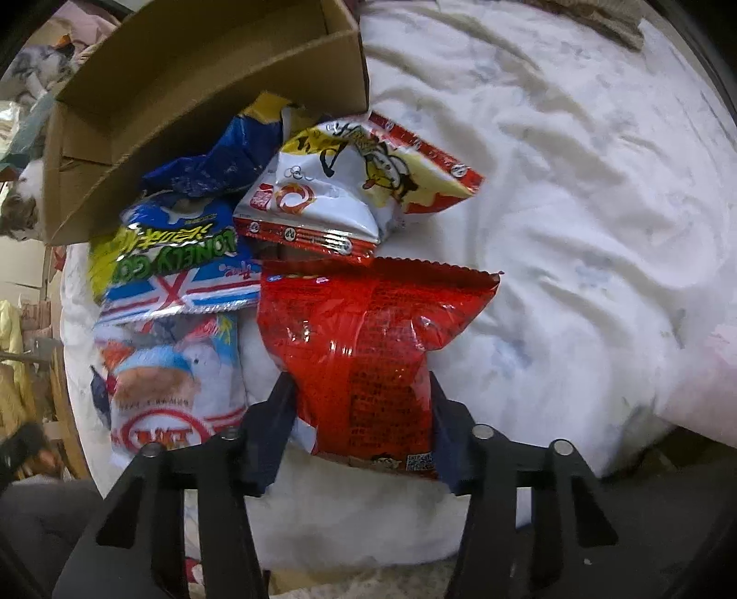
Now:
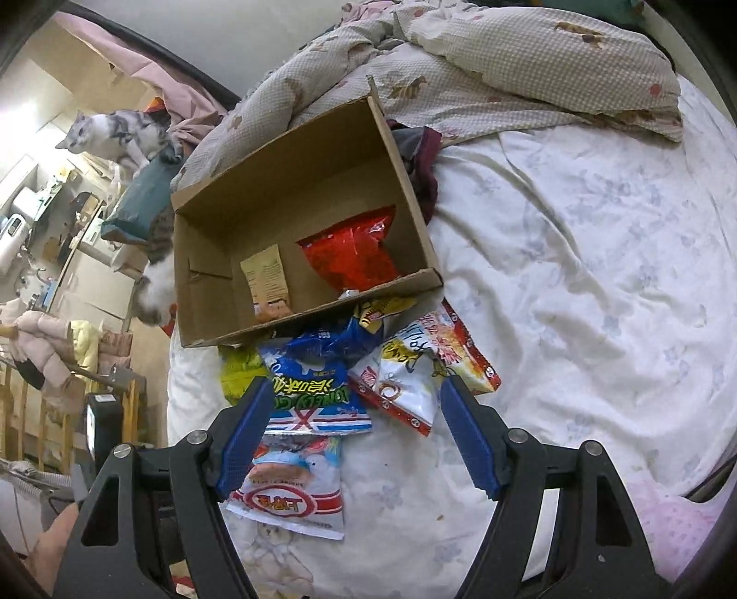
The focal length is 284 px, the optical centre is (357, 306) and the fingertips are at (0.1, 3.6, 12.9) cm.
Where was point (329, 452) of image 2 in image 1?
[219, 341]
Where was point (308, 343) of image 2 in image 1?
[173, 169]
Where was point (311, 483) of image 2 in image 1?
[198, 397]
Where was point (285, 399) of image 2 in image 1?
[141, 260]
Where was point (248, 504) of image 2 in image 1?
[128, 447]
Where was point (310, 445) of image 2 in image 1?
[189, 333]
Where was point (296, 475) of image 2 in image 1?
[175, 386]
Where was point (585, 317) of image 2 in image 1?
[569, 132]
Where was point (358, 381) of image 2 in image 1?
[248, 216]
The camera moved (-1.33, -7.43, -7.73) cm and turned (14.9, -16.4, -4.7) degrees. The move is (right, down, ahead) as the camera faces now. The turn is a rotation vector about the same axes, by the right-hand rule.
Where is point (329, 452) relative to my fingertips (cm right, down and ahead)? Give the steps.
Match in image 1: (219, 341)
Lens distortion: too large to triangulate
Depth by eye ≈ 22.5 cm
Right of the camera ≈ -2.4 cm
Down from the camera ≈ 12.8 cm
From the fingertips = (right, down, depth) - fingertips = (-2.4, 12.8, 22.5) - (0.1, 3.6, 12.9) = (-2.5, 9.2, 9.6) cm
If I closed now, would that point be between the fingertips? no
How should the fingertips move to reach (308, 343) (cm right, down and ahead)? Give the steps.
Match in image 1: (173, 169)
Lens distortion: too large to triangulate
Depth by eye ≈ 23.3 cm
Right of the camera = (x - centre x) · depth / focal length = (308 - 357) · 23.3 / 284 = -4.0 cm
Down from the camera = (y - centre y) · depth / focal length = (343 - 306) · 23.3 / 284 = 3.0 cm
From the fingertips = (right, down, depth) - fingertips = (-4.0, 3.0, 23.3) - (0.1, 3.6, 12.9) = (-4.1, -0.6, 10.4) cm
If I closed now, would that point be between the fingertips? no
